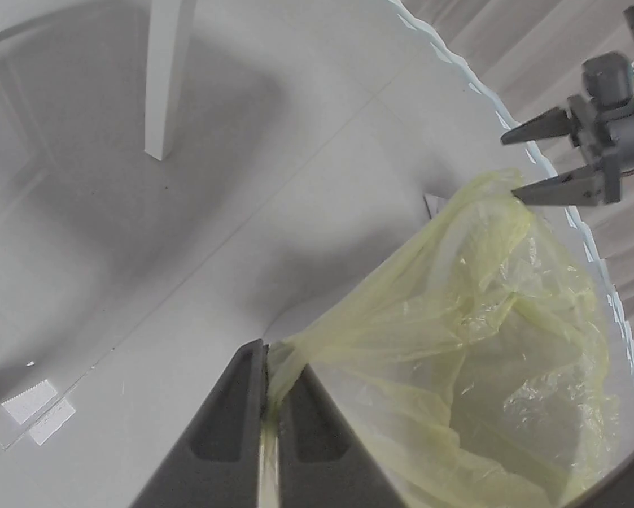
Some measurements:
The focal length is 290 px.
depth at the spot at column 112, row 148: 28.1 cm
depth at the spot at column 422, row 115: 65.8 cm
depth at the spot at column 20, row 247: 20.6 cm
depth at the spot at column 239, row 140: 37.7 cm
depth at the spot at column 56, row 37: 25.4 cm
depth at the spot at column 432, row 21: 91.3 cm
